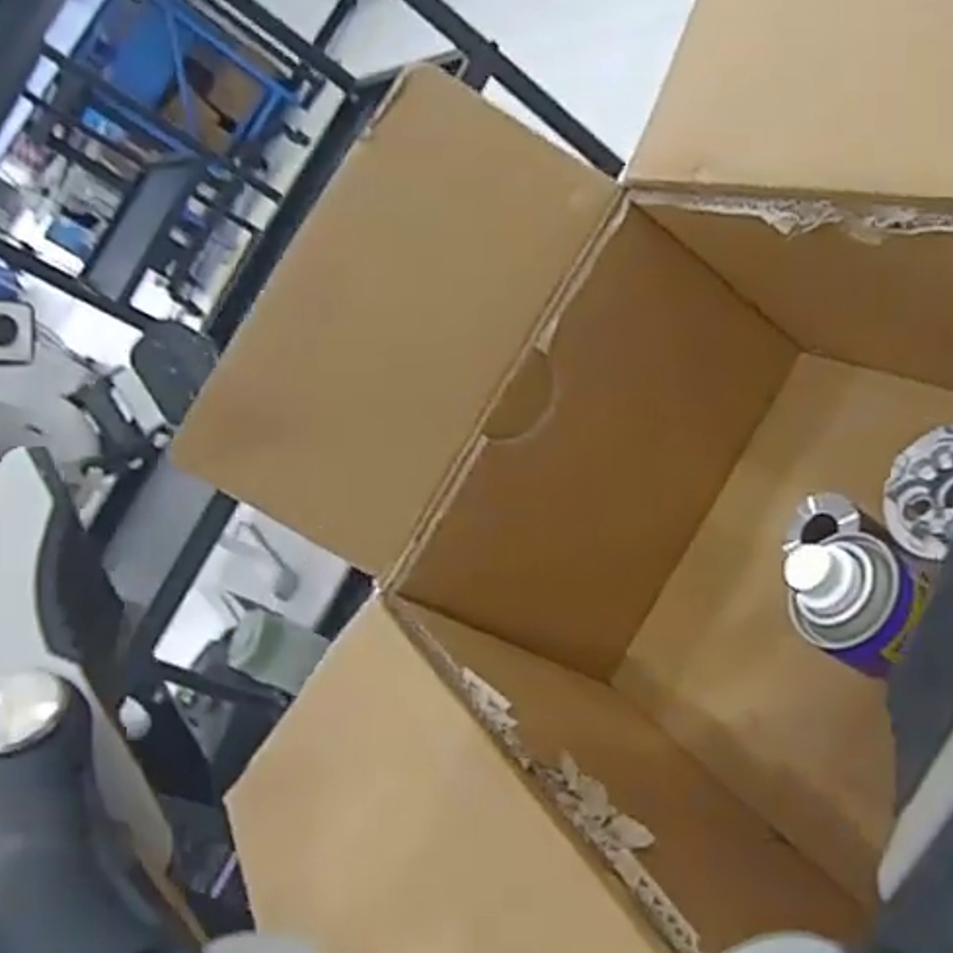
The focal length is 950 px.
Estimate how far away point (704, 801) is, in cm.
40.0
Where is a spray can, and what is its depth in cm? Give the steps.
Pixel: (850, 591)
Edges: (817, 648), (877, 539)
Apparent span = √((877 − 817)² + (648 − 539)²) = 124 px
Actual span ≈ 4.3 cm
Depth = focal length × actual span ÷ apparent span = 950 × 4.3 ÷ 124 = 32.9 cm
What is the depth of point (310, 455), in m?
0.443
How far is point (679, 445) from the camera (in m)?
0.513
